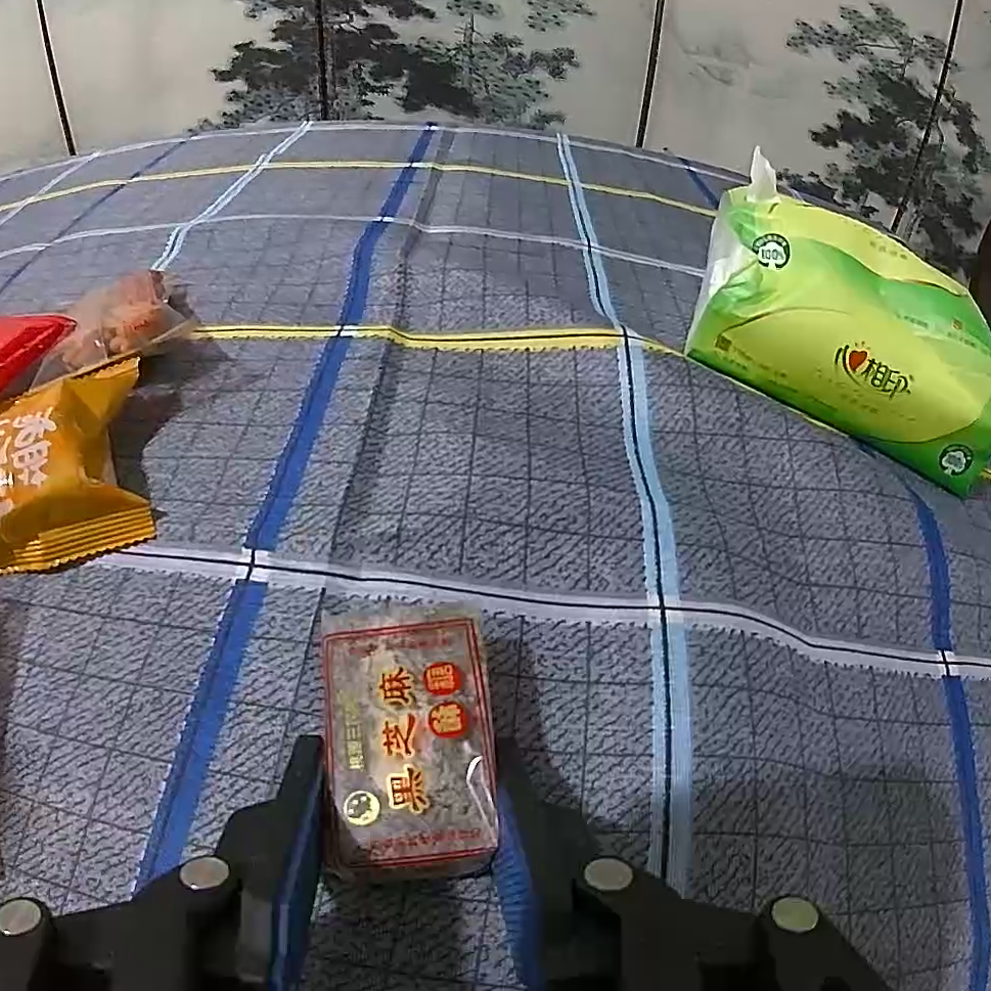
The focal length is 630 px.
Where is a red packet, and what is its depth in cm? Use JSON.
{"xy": [406, 681], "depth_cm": 11.5}
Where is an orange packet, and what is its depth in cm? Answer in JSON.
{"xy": [48, 505], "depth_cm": 14.7}
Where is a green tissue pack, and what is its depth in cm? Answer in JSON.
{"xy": [815, 307], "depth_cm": 16.5}
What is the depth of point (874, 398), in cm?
16.8
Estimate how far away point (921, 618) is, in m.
0.143
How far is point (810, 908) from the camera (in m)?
0.062
